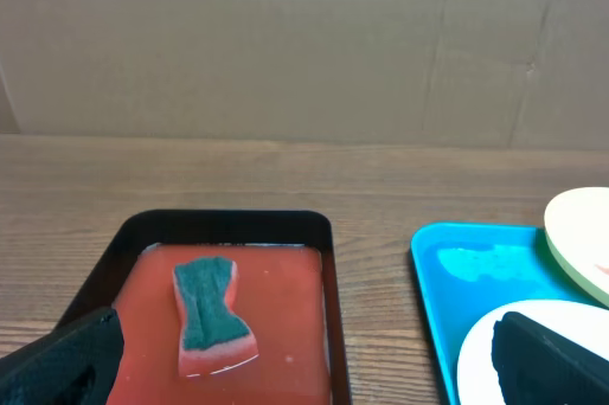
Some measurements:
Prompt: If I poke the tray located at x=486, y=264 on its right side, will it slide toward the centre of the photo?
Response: Yes

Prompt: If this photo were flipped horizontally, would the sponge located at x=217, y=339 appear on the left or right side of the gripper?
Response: Right

